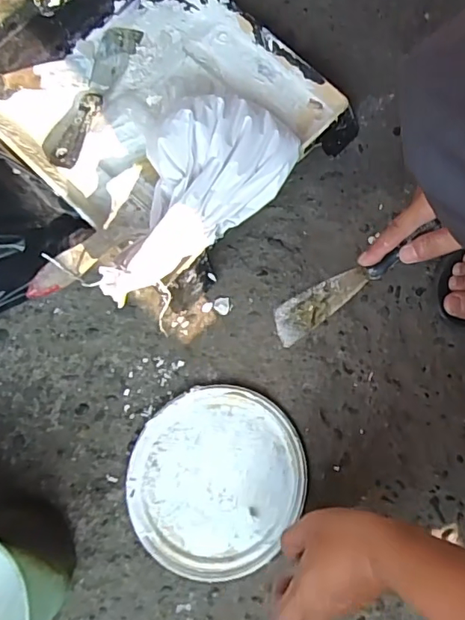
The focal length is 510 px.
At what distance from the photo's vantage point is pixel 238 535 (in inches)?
22.56

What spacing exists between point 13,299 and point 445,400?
0.478m

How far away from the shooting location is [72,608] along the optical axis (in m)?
0.595

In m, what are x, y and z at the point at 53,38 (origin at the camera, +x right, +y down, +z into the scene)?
(-0.218, -0.338, 0.618)

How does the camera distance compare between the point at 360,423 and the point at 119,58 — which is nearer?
the point at 360,423

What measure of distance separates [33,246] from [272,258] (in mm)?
256

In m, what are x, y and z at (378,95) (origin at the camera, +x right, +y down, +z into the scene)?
(0.185, -0.272, 0.586)

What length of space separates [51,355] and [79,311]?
55 millimetres

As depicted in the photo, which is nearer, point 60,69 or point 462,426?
point 462,426

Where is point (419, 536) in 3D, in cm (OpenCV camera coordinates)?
(14.7, 16.9, 40.7)

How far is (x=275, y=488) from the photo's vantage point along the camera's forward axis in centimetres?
57.1

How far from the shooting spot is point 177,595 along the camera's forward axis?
1.909 feet

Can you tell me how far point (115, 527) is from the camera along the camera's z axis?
1.960ft

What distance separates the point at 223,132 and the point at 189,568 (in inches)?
17.22

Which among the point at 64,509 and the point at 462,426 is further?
the point at 64,509

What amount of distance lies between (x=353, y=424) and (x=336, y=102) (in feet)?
1.168

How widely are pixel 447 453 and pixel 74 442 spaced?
401mm

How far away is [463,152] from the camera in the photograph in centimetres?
18.4

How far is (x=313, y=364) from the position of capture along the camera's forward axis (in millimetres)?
574

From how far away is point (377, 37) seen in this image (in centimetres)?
59.5

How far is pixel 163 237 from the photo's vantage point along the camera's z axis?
48.9cm
